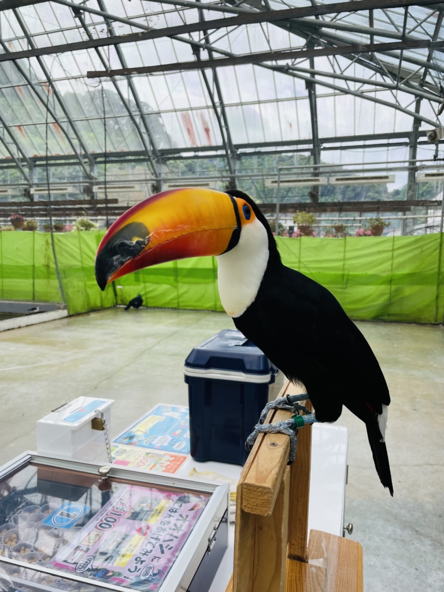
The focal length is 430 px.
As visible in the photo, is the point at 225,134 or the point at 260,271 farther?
the point at 225,134

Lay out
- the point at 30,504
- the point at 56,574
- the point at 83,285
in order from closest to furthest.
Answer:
the point at 56,574 < the point at 30,504 < the point at 83,285

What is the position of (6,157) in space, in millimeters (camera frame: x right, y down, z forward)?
(-6142, -3939, 12102)

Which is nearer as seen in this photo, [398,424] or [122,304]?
[398,424]

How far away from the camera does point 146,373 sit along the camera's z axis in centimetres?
422

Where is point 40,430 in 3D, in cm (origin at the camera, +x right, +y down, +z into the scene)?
(-68, 51, 160)

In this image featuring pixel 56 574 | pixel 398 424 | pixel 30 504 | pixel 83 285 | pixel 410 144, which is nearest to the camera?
pixel 56 574

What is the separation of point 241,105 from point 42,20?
4.85m

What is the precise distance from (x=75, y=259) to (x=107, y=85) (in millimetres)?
5271

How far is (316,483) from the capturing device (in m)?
1.85

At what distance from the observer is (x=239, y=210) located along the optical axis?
100 cm

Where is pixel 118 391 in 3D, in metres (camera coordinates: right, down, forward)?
(-0.90, 0.84, 3.73)

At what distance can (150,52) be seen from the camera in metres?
9.95

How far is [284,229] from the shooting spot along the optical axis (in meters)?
8.32

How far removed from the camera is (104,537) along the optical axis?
1.25 meters

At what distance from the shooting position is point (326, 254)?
7.20 metres

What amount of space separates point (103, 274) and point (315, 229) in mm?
9389

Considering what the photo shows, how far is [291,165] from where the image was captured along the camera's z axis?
10.7m

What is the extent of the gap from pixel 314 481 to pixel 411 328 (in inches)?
213

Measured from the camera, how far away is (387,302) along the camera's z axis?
7102mm

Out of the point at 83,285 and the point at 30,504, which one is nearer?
the point at 30,504

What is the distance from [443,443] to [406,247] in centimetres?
466

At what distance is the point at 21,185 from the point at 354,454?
411 inches
